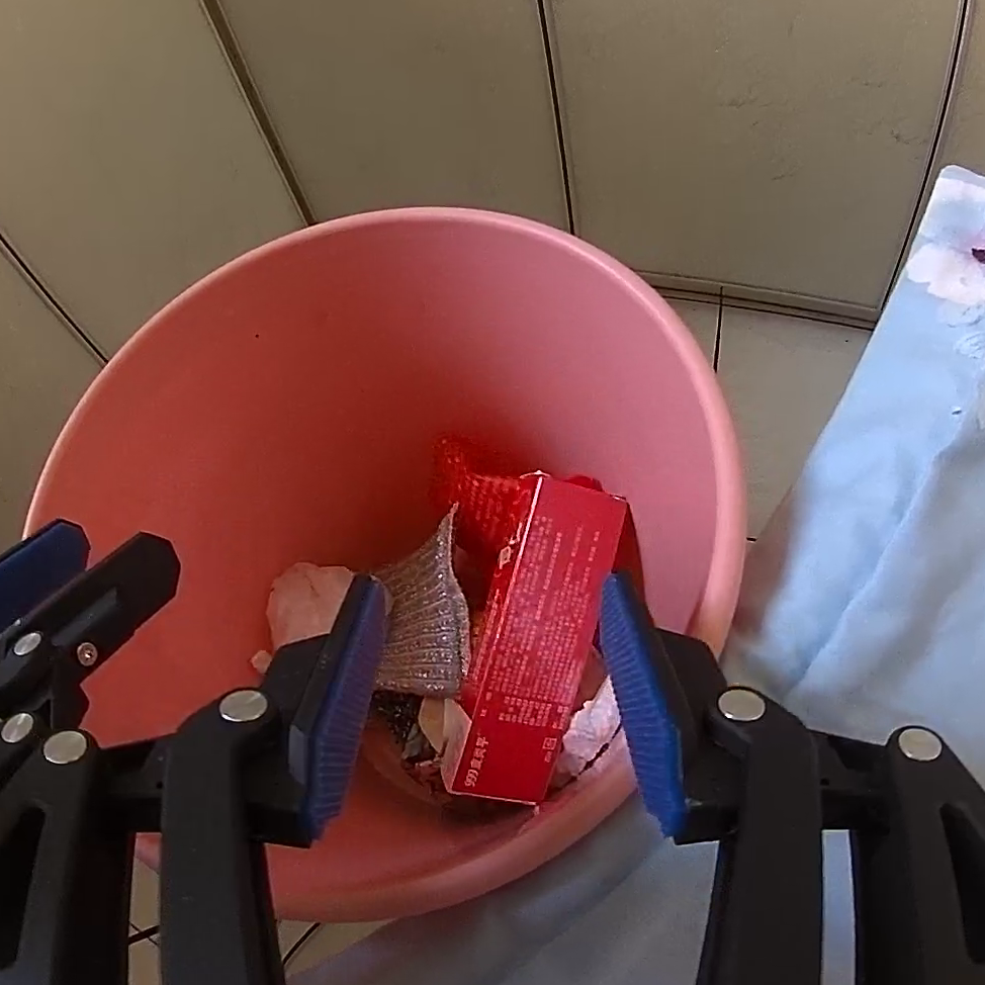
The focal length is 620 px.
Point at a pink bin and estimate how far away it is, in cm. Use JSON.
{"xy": [266, 424], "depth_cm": 25.9}
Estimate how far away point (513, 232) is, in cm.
20.1
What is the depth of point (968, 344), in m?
0.148
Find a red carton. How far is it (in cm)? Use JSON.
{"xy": [519, 694], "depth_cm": 23.1}
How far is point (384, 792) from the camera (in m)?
0.257
